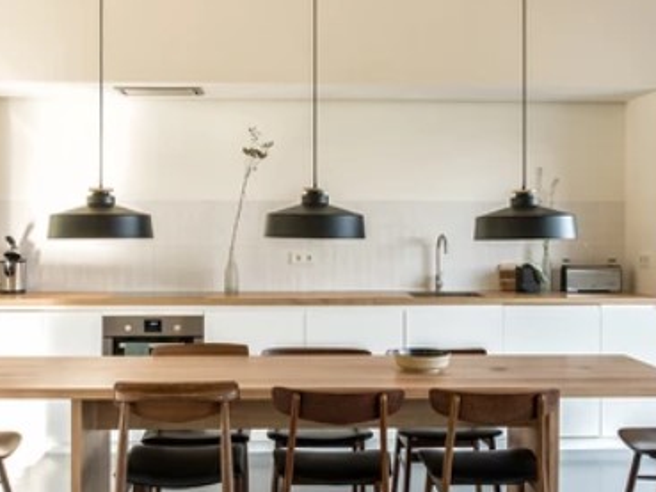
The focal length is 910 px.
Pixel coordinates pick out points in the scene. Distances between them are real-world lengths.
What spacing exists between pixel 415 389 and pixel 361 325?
2.02 metres

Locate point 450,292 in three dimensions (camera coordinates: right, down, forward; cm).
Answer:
(86, 32, 638)

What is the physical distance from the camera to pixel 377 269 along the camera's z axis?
6.43m

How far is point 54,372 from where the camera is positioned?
407 centimetres

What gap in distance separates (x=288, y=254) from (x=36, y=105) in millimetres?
2028

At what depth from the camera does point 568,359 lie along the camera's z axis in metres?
4.40

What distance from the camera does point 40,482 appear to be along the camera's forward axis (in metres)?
5.21

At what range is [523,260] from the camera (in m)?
6.46

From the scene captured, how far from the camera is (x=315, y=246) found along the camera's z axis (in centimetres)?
644

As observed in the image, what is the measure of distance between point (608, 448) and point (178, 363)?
298 centimetres

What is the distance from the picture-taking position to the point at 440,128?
643cm

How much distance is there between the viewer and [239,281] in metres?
6.43

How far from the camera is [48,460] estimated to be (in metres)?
5.69

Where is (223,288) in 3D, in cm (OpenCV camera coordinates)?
(-73, 29, 637)

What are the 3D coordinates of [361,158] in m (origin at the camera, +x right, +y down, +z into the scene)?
(0.24, -0.62, 6.43)

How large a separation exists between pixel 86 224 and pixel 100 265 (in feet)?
9.00

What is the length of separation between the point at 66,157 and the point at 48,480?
2237 millimetres

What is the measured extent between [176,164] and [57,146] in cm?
83
